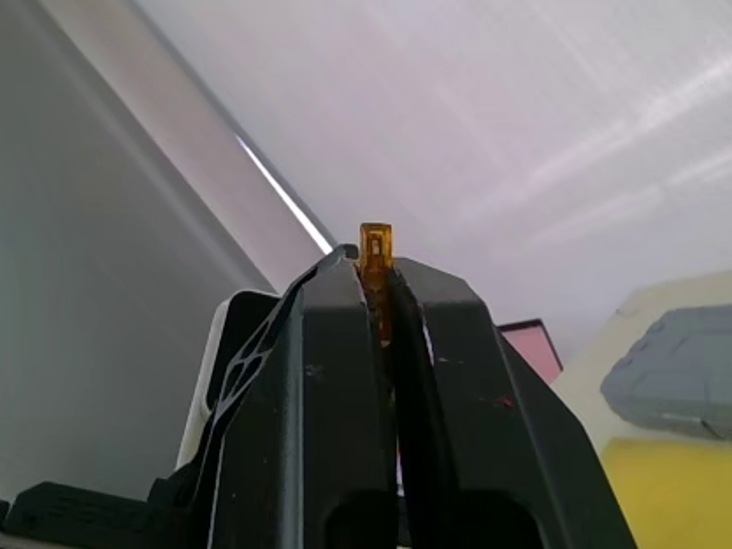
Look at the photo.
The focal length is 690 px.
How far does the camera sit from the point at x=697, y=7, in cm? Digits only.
67.7

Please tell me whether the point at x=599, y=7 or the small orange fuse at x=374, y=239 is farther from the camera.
point at x=599, y=7

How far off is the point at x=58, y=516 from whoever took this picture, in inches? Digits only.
5.2

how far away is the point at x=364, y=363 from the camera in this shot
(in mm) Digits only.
68

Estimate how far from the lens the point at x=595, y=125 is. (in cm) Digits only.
86.1

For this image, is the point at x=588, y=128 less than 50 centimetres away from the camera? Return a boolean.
false

